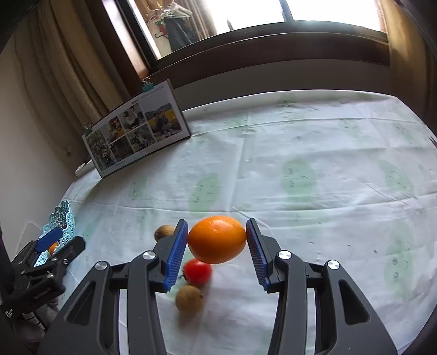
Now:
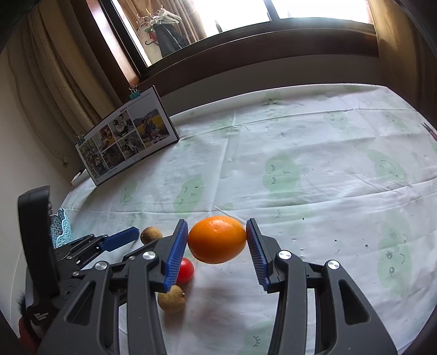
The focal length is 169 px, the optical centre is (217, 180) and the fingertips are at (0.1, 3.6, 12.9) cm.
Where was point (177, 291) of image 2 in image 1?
[195, 292]
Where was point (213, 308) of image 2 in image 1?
[231, 309]
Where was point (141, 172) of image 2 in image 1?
[151, 167]
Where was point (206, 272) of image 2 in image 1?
[224, 273]
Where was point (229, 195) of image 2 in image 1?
[247, 196]
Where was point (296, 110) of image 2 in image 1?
[311, 115]
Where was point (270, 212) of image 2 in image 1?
[288, 215]
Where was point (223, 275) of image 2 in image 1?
[241, 276]
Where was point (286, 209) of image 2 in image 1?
[304, 213]
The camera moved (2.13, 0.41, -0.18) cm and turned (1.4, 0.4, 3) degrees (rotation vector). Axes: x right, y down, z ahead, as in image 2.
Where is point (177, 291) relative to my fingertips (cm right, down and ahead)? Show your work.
Same point in image 1: (195, 292)
Lens distortion: too large to triangulate
Estimated depth ≈ 12.0 cm
Right of the camera ≈ -3.5 cm
Down from the camera ≈ 9.7 cm
Offset = (right, down, depth) - fingertips = (-3.5, 9.7, 12.0) - (0.1, 3.6, 12.9) = (-3.6, 6.1, -0.9) cm
Between the fingers? no
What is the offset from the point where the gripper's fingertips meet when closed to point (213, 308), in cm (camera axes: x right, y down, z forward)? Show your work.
Same point in image 1: (231, 309)
Lens distortion: too large to triangulate
Estimated depth ≈ 11.5 cm
Right of the camera ≈ -0.3 cm
Down from the camera ≈ 11.2 cm
Offset = (right, down, depth) - fingertips = (-0.3, 11.2, 11.5) - (0.1, 3.6, 12.9) = (-0.4, 7.6, -1.4) cm
Between the fingers? no
